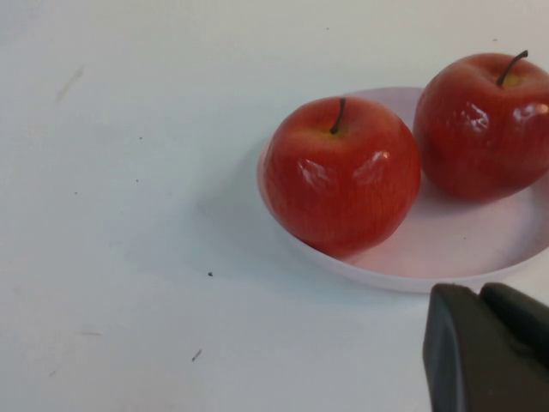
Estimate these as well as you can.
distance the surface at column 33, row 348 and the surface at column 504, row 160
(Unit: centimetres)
They're about 25.3cm apart.

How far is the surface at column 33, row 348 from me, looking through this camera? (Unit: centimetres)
The depth is 26.3cm.

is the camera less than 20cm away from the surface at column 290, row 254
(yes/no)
no

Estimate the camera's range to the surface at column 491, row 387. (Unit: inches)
Somewhere near 2.8in.

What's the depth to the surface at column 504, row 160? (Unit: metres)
The surface at column 504, row 160 sits about 0.262m away.

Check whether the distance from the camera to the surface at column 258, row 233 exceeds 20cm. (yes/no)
yes

